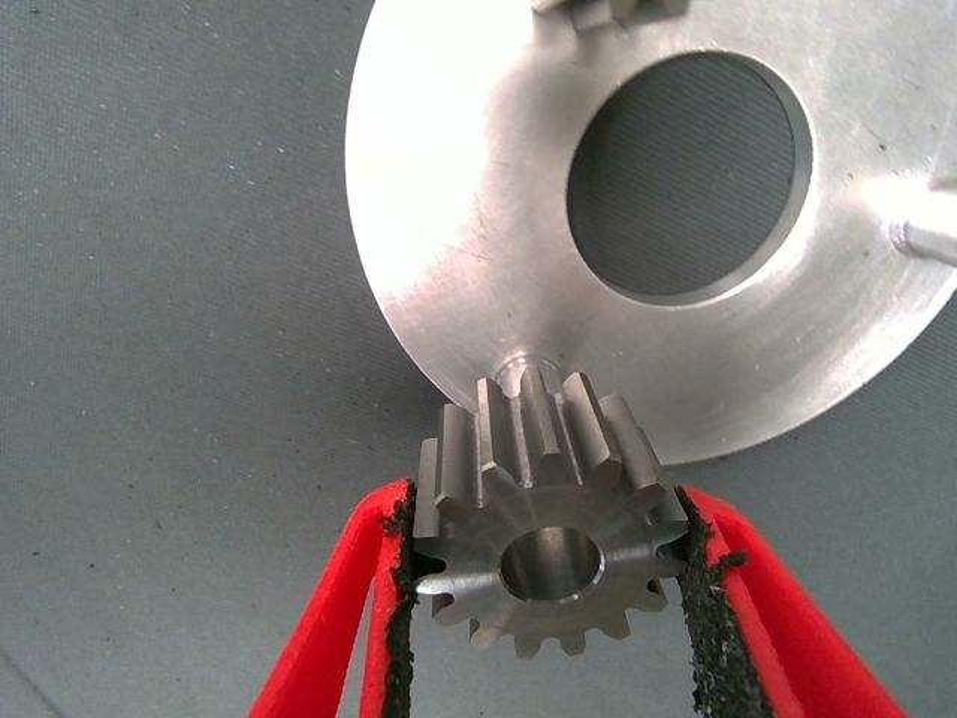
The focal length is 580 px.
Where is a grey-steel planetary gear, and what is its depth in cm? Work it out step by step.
Pixel: (549, 512)
Edge pixels: (416, 511), (682, 511)
Size in the image = 682 - 416 = 266 px
Real size ~ 3.9 cm
Distance = focal length * real size / size in the image = 580 * 3.9 / 266 = 8.5 cm
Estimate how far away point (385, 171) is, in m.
0.112
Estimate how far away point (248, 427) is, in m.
0.142
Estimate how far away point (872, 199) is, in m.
0.119
